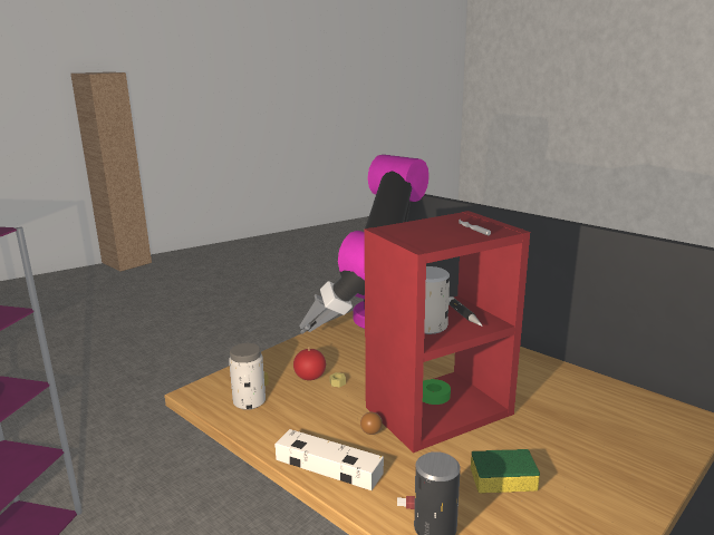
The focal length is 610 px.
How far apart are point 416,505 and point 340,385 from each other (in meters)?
0.45

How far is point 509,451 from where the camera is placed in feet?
3.51

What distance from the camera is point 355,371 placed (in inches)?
55.51

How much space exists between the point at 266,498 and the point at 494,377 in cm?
112.7

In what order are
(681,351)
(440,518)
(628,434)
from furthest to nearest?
(681,351), (628,434), (440,518)

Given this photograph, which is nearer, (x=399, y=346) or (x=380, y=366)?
(x=399, y=346)

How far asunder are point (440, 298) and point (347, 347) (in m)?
0.47

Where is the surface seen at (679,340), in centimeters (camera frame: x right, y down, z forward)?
(65.7, 14.9, 124.6)

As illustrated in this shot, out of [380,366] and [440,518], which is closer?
[440,518]

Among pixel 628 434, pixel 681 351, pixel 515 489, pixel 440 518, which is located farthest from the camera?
pixel 681 351

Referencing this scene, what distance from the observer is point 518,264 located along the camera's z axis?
112.5 cm

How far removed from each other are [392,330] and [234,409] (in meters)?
0.40

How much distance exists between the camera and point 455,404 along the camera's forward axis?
4.095ft

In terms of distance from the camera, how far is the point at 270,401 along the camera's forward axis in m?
1.30

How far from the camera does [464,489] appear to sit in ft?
3.39

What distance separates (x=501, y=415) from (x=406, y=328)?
0.32 m

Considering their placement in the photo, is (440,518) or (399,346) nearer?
(440,518)

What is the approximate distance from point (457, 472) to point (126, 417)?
1959mm

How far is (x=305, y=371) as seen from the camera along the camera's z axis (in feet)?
4.40

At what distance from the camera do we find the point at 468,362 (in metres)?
1.32

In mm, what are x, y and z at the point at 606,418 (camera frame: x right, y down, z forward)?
(498, 302, 1224)

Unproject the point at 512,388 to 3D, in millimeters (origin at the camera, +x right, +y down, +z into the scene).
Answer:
(308, 240, 1214)

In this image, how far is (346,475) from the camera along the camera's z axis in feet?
3.44
